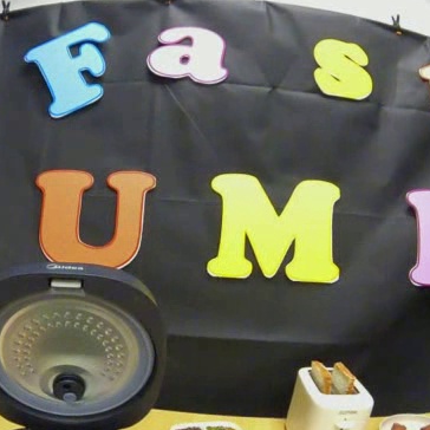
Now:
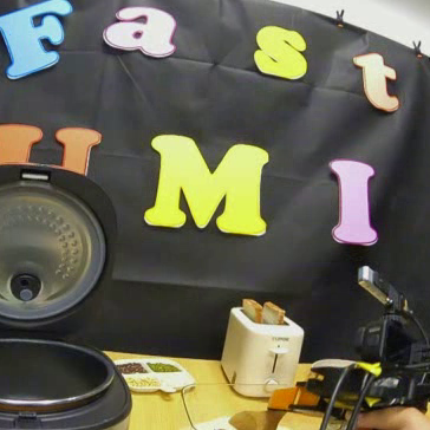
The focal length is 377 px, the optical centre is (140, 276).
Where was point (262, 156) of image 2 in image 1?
[333, 192]
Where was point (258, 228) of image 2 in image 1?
[330, 275]
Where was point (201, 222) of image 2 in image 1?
[269, 271]
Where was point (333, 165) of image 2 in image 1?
[410, 198]
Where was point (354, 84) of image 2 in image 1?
[424, 100]
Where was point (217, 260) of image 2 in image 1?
[288, 311]
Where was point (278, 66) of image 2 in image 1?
[341, 86]
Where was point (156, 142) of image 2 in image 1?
[216, 182]
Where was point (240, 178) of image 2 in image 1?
[309, 219]
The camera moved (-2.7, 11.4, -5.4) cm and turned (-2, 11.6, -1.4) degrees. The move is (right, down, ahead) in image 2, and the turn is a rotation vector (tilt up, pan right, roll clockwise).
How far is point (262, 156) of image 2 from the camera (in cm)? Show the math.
In image 1: (333, 192)
Lens distortion: too large to triangulate
Depth by eye ≈ 94.3 cm
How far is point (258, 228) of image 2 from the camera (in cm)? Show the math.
In image 1: (330, 275)
Lens distortion: too large to triangulate
Depth by eye ≈ 96.6 cm
